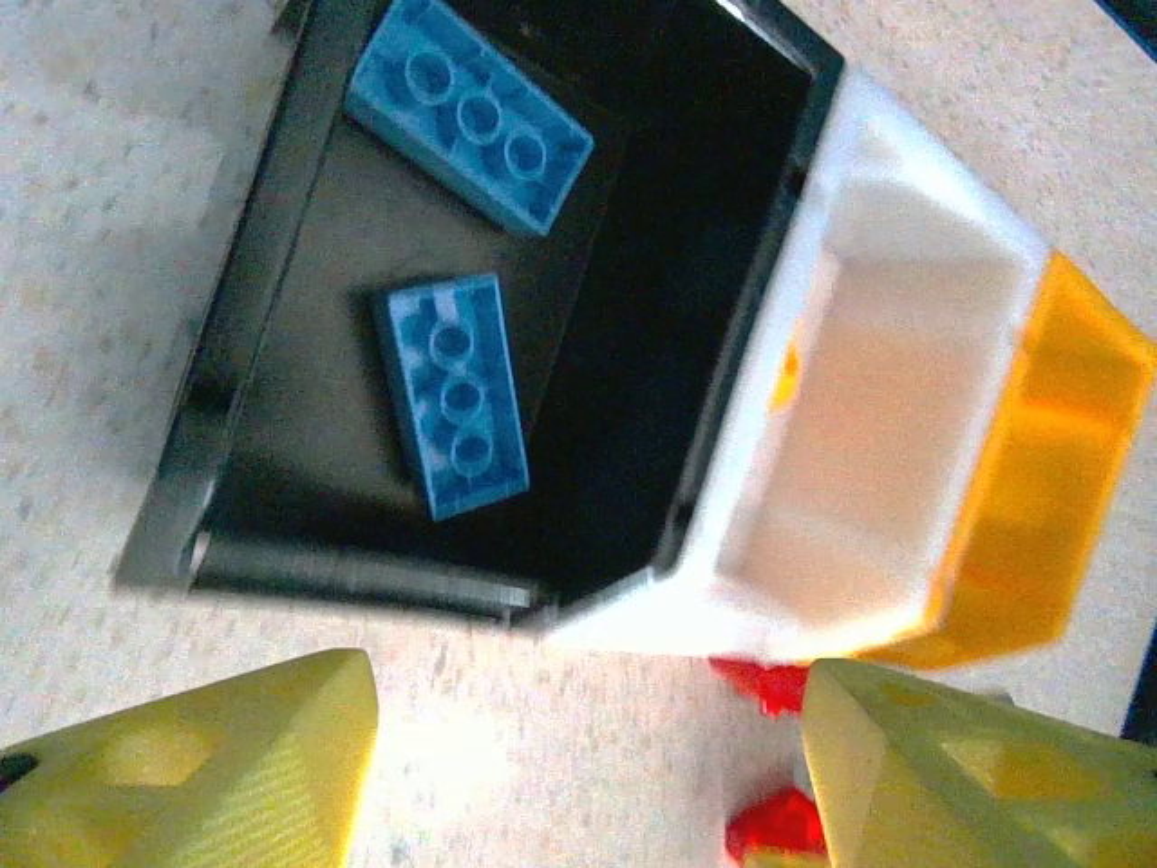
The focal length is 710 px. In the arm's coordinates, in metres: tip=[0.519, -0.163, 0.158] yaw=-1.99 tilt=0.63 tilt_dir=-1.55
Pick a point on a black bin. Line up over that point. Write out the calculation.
Black bin: pixel (237, 362)
Spot straight below the gripper: (332, 464)
Offset right in the picture ≈ -0.030 m
Offset up in the picture ≈ 0.039 m
Picture right, in the arm's axes = (cos(yaw), sin(yaw)) = (cos(-1.99), sin(-1.99)) = (-0.407, -0.913)
Picture up, in the arm's axes = (-sin(yaw), cos(yaw)) = (0.913, -0.407)
Move = offset right × picture right + offset up × picture up = -0.030 × (-0.407, -0.913) + 0.039 × (0.913, -0.407) = (0.048, 0.012) m
Goal = tip + move = (0.519, -0.163) + (0.048, 0.012) = (0.567, -0.151) m
Length of the move = √(0.048² + 0.012²) = 0.049 m
Lined up already (within 0.02 m)? 0.049 ≥ 0.02, so no
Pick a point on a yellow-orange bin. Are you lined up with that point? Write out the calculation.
Yellow-orange bin: pixel (1058, 472)
Spot straight below the gripper: (332, 464)
Offset right in the picture ≈ 0.316 m
Offset up in the picture ≈ -0.038 m
Picture right, in the arm's axes = (cos(yaw), sin(yaw)) = (cos(-1.99), sin(-1.99)) = (-0.407, -0.913)
Picture up, in the arm's axes = (-sin(yaw), cos(yaw)) = (0.913, -0.407)
Move = offset right × picture right + offset up × picture up = 0.316 × (-0.407, -0.913) + (-0.038) × (0.913, -0.407) = (-0.163, -0.273) m
Goal = tip + move = (0.519, -0.163) + (-0.163, -0.273) = (0.356, -0.436) m
Length of the move = √((-0.163)² + (-0.273)²) = 0.318 m
Lined up (within 0.02 m)? 0.318 ≥ 0.02, so no
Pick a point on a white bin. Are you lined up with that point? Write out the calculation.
White bin: pixel (870, 416)
Spot straight below the gripper: (332, 464)
Offset right in the picture ≈ 0.197 m
Offset up in the picture ≈ -0.001 m
Picture right, in the arm's axes = (cos(yaw), sin(yaw)) = (cos(-1.99), sin(-1.99)) = (-0.407, -0.913)
Picture up, in the arm's axes = (-sin(yaw), cos(yaw)) = (0.913, -0.407)
Move = offset right × picture right + offset up × picture up = 0.197 × (-0.407, -0.913) + (-0.001) × (0.913, -0.407) = (-0.081, -0.179) m
Goal = tip + move = (0.519, -0.163) + (-0.081, -0.179) = (0.438, -0.342) m
Length of the move = √((-0.081)² + (-0.179)²) = 0.196 m
Lined up (within 0.02 m)? 0.196 ≥ 0.02, so no
